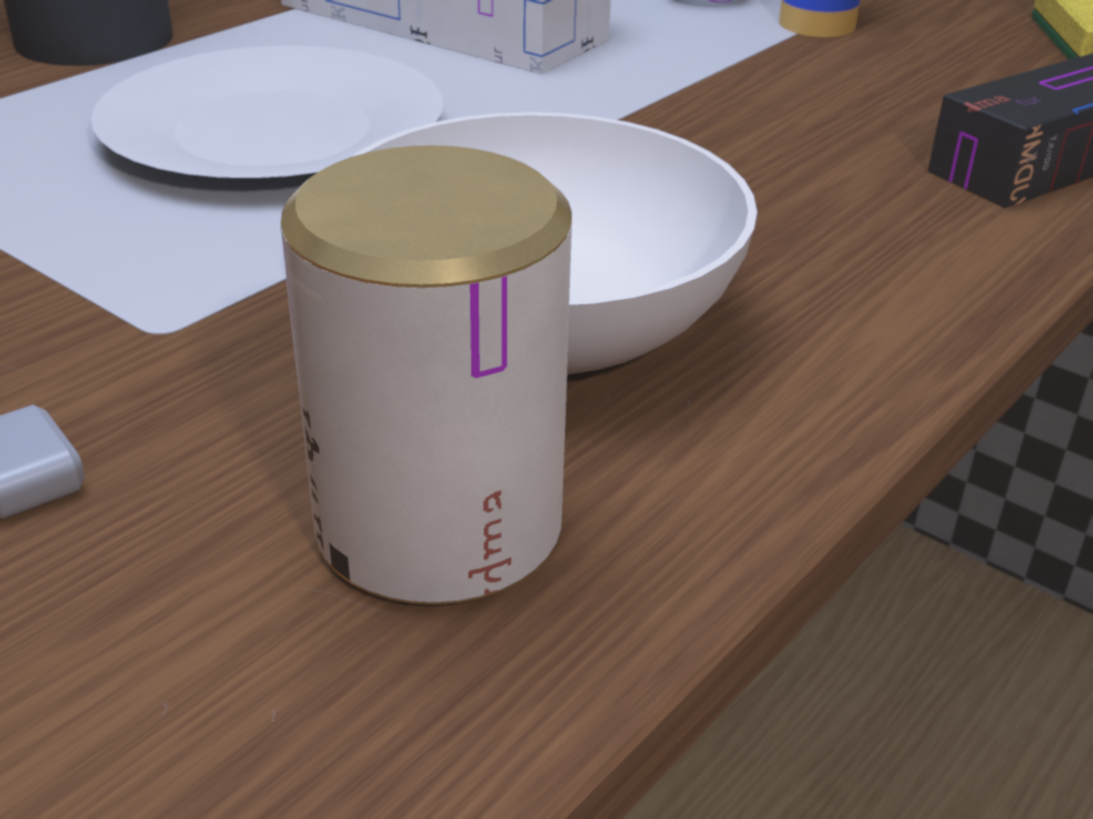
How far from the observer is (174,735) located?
31.8 cm

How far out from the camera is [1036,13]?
78.8cm

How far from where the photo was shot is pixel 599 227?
1.696 ft

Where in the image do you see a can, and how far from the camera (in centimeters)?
(431,367), 30.7 centimeters

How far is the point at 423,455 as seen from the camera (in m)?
0.32

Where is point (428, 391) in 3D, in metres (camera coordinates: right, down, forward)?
(-0.029, -0.004, 0.311)

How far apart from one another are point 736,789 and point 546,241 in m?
1.21

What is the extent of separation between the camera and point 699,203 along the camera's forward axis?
19.36 inches

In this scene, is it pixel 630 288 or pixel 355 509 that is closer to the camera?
pixel 355 509

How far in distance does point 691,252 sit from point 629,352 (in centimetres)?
8.2

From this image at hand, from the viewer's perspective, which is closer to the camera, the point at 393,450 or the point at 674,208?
the point at 393,450

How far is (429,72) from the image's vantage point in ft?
2.29

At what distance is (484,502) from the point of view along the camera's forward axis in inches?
13.21

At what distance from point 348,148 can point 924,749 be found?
44.50 inches

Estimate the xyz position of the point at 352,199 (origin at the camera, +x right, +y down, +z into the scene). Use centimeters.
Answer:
(-4.9, -5.3, 32.0)

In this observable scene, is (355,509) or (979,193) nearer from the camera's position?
(355,509)

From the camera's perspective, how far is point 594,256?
513 mm

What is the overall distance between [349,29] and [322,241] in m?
0.49
